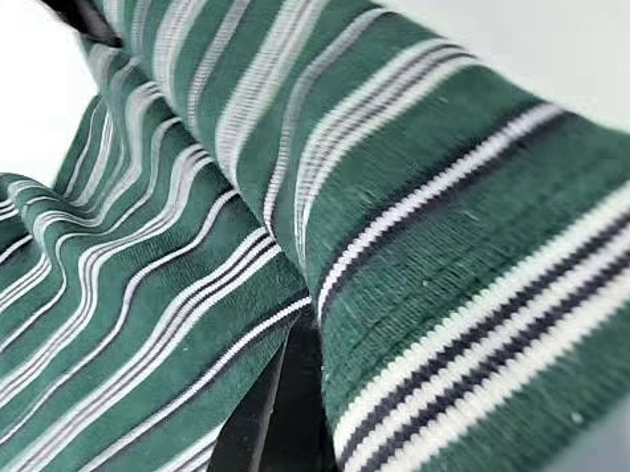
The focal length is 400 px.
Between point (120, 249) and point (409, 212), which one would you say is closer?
point (409, 212)

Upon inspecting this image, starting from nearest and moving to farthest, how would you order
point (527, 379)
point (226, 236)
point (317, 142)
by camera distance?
1. point (527, 379)
2. point (317, 142)
3. point (226, 236)

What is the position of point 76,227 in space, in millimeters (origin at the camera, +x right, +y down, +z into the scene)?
(-98, -3, 172)

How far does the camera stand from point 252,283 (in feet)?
0.351

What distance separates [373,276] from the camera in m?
0.061

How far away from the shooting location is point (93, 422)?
116 mm

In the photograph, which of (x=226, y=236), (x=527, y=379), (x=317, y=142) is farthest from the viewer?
(x=226, y=236)

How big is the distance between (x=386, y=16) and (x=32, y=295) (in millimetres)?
171

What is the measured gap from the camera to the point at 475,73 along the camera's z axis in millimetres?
72

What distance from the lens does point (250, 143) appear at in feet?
0.359

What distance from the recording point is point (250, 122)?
11.0cm

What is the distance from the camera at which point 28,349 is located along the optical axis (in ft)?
0.508

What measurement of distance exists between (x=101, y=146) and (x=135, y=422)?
0.139 metres

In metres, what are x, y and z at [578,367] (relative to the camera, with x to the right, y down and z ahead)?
(0.035, 0.017, 0.050)

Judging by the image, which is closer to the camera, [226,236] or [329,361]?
[329,361]

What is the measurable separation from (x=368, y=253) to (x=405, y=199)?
0.035 ft

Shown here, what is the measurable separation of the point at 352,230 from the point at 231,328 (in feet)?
0.176

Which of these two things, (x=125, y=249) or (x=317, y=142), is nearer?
(x=317, y=142)

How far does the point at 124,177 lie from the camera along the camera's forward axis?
175mm

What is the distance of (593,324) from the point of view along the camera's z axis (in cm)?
5.2

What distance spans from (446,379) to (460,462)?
10 mm

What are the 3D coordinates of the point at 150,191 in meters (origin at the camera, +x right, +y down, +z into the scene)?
(-0.060, -0.016, 0.154)

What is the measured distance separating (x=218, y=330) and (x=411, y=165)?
6.8 centimetres
